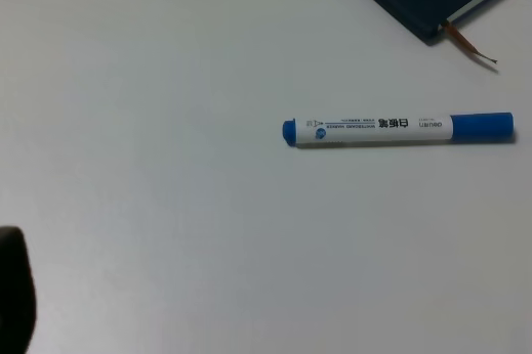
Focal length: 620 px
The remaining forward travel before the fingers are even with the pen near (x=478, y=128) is 24.8 cm.
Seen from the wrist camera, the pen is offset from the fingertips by 12.9 cm right.
